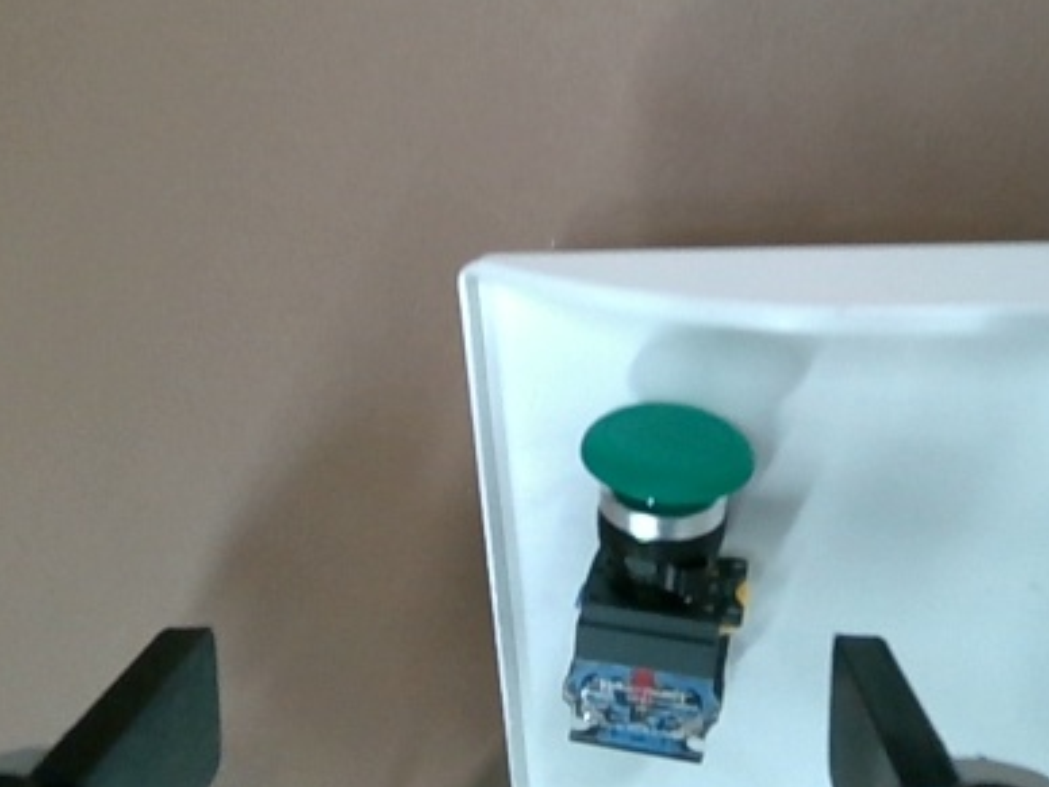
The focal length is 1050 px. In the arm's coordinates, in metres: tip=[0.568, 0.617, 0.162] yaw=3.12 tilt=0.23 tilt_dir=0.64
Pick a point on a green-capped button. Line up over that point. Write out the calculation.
Green-capped button: pixel (669, 458)
Spot straight below the gripper: (612, 457)
Error right in the picture ≈ 0.013 m
Error up in the picture ≈ -0.002 m
Picture right, in the arm's axes = (cos(yaw), sin(yaw)) = (cos(3.12), sin(3.12)) = (-1.000, 0.022)
Picture up, in the arm's axes = (-sin(yaw), cos(yaw)) = (-0.022, -1.000)
Move = error right × picture right + error up × picture up = 0.013 × (-1.000, 0.022) + (-0.002) × (-0.022, -1.000) = (-0.013, 0.002) m
Target = tip + move = (0.568, 0.617) + (-0.013, 0.002) = (0.555, 0.619) m
Distance to move = √((-0.013)² + 0.002²) = 0.013 m
Lined up before moving (within 0.02 m)? 0.013 < 0.02, so yes
